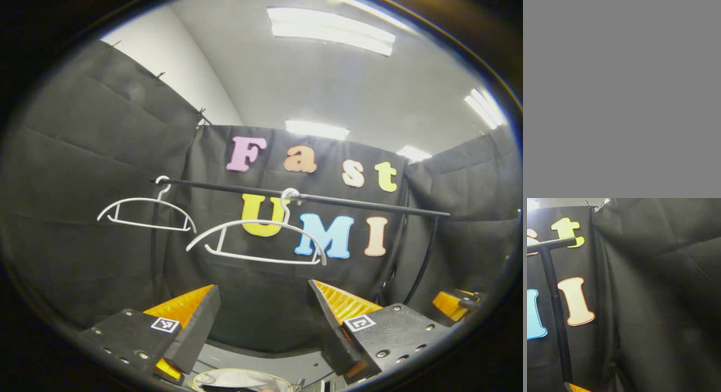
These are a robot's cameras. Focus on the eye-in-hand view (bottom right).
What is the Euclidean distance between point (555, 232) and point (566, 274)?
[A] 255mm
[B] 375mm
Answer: B
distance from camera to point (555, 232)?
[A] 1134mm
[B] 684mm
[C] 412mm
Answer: A
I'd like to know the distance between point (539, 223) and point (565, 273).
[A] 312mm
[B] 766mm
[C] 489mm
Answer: C
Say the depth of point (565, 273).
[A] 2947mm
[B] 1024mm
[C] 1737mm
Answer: B
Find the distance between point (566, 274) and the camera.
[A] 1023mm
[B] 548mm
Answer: A
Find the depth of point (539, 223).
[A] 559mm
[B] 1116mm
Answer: B
